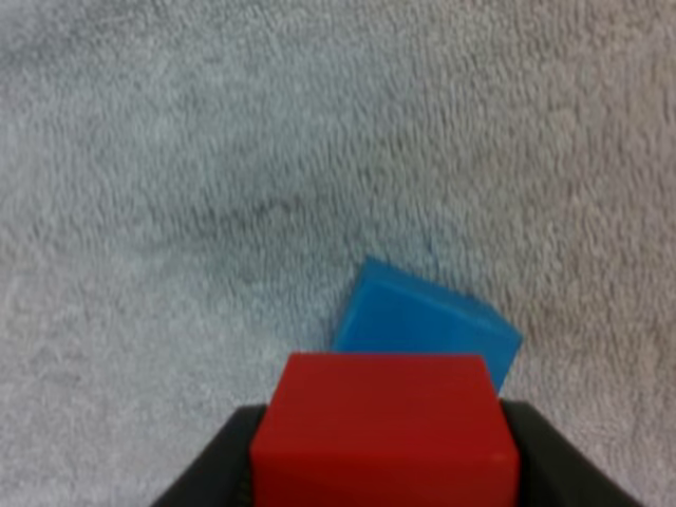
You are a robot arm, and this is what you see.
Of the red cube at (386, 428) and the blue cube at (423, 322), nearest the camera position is the red cube.
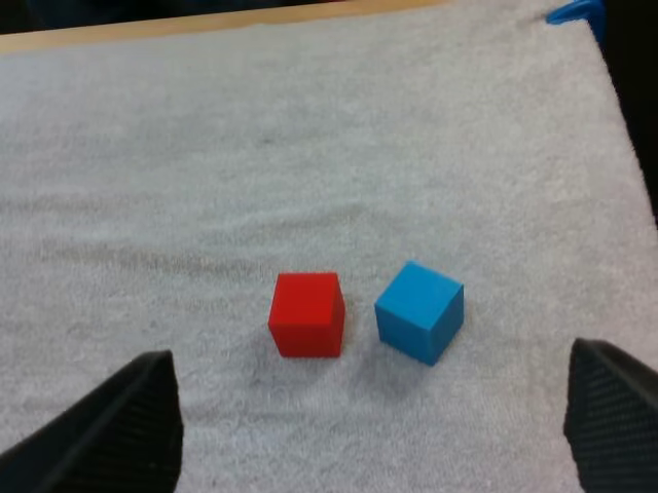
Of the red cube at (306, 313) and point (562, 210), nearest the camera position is the red cube at (306, 313).
